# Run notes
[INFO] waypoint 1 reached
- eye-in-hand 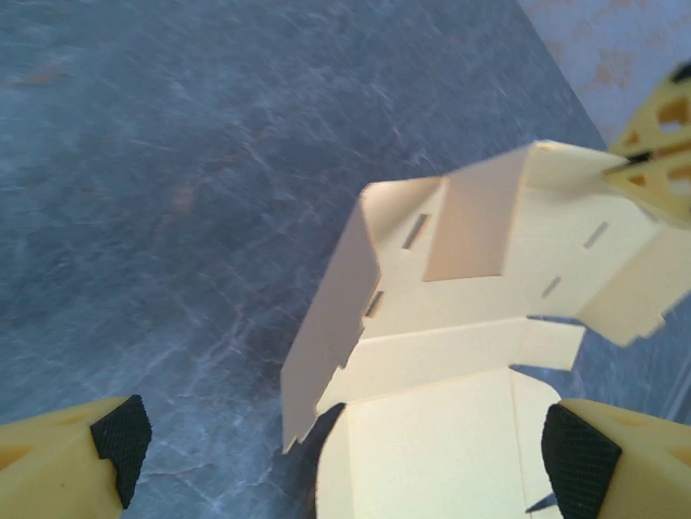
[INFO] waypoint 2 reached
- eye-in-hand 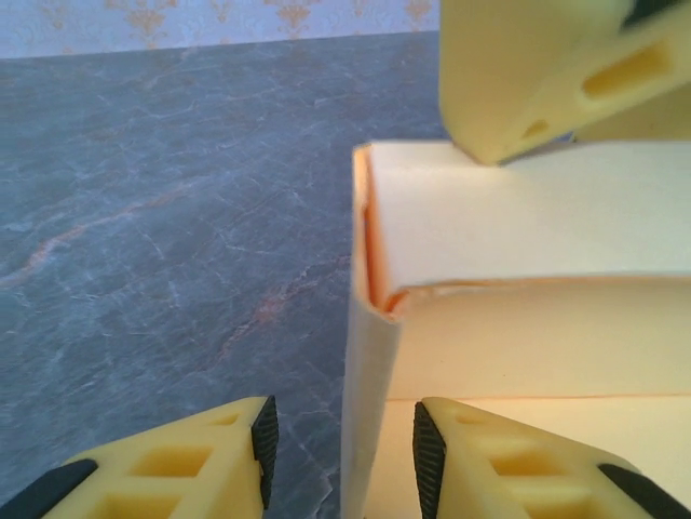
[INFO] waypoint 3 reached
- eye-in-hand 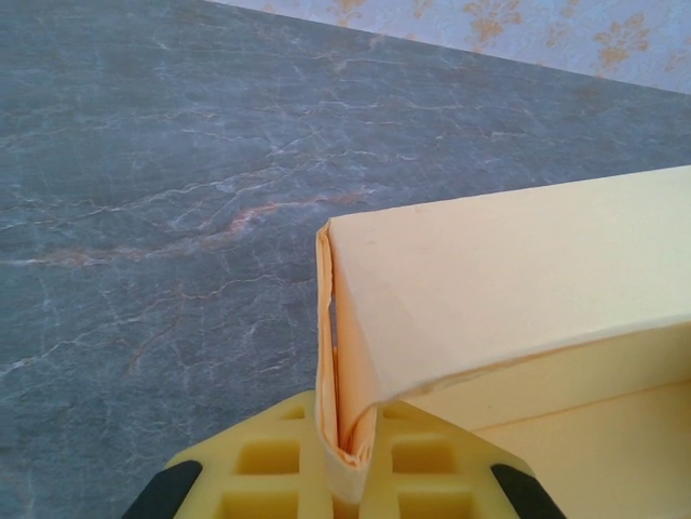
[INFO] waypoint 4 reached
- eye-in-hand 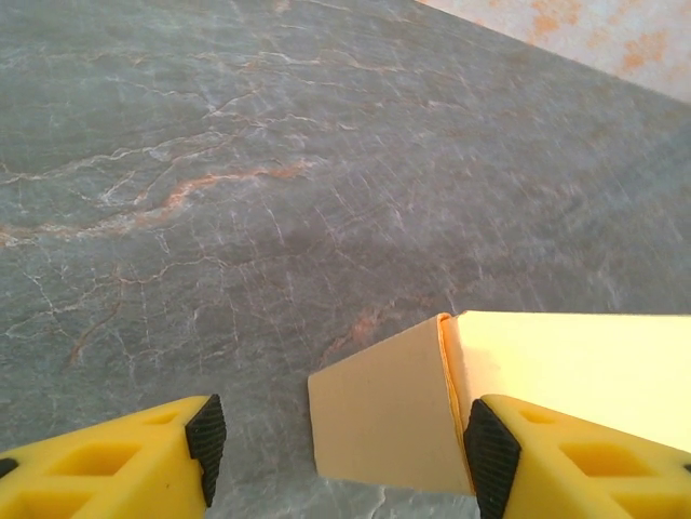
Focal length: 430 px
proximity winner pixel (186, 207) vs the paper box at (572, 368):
The paper box at (572, 368).
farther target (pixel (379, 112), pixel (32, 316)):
Pixel (379, 112).
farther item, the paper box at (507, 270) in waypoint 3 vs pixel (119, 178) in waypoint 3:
Pixel (119, 178) in waypoint 3.
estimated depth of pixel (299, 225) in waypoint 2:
221 mm.
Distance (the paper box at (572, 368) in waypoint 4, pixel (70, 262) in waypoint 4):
188 mm.
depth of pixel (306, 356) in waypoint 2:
165 mm.
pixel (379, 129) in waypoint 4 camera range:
297 mm.
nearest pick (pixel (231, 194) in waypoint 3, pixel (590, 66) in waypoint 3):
Pixel (231, 194) in waypoint 3.
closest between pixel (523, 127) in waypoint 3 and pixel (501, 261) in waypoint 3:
Pixel (501, 261) in waypoint 3.
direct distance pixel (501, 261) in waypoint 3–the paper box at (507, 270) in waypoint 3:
3 mm.
